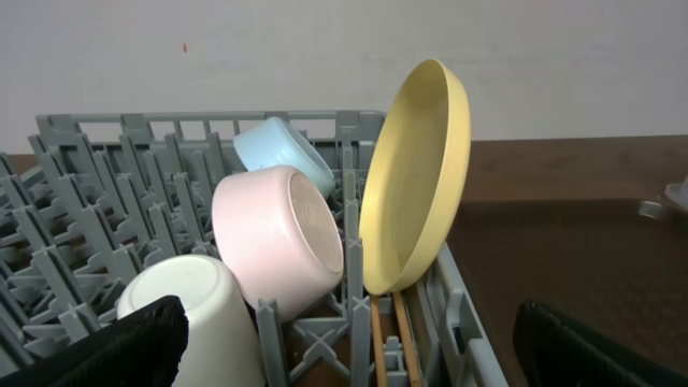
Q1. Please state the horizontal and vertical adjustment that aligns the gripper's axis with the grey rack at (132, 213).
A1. 8.7 in left, 4.1 in down

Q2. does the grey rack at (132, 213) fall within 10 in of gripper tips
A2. No

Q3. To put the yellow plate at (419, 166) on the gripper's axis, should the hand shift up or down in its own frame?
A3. Down

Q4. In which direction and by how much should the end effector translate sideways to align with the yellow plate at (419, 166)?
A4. 2.6 in right

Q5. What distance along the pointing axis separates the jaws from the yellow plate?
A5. 8.7 in

